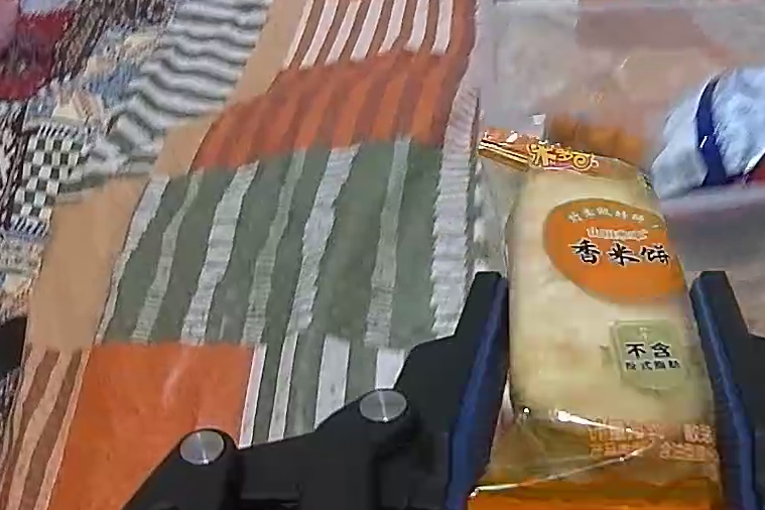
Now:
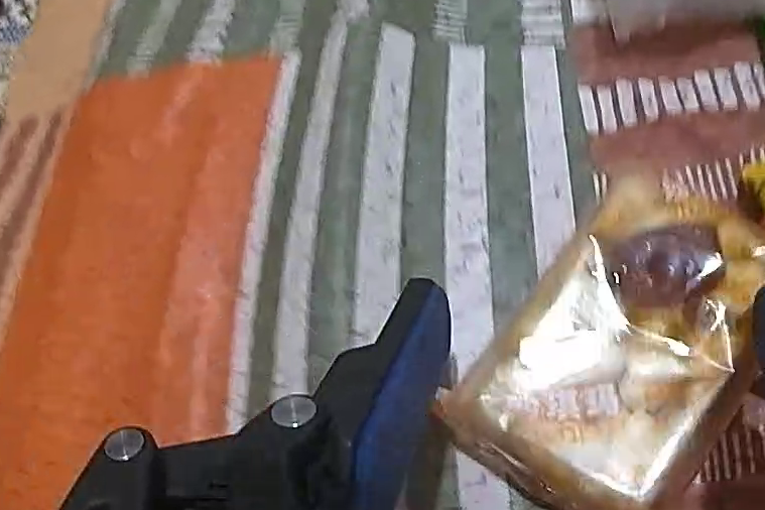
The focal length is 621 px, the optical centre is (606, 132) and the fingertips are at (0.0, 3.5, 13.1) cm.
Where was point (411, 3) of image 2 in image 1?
[346, 315]
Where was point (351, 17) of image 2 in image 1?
[300, 326]
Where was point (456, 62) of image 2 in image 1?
[381, 365]
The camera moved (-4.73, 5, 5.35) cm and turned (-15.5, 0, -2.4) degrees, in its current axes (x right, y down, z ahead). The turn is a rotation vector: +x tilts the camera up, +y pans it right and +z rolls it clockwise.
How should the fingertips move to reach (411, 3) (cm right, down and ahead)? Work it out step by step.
Match in image 1: (346, 315)
Lens distortion: too large to triangulate
Depth ≈ 20.3 cm
Right of the camera ≈ -6.7 cm
Down from the camera ≈ -4.4 cm
Offset = (right, down, depth) - fingertips = (-6.7, -4.4, 20.3) - (0.0, 3.5, 13.1) = (-6.7, -7.9, 7.2) cm
Between the fingers? no
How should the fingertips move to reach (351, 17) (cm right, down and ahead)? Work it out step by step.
Match in image 1: (300, 326)
Lens distortion: too large to triangulate
Depth ≈ 19.8 cm
Right of the camera ≈ -8.7 cm
Down from the camera ≈ -4.0 cm
Offset = (right, down, depth) - fingertips = (-8.7, -4.0, 19.8) - (0.0, 3.5, 13.1) = (-8.7, -7.5, 6.7) cm
Between the fingers? no
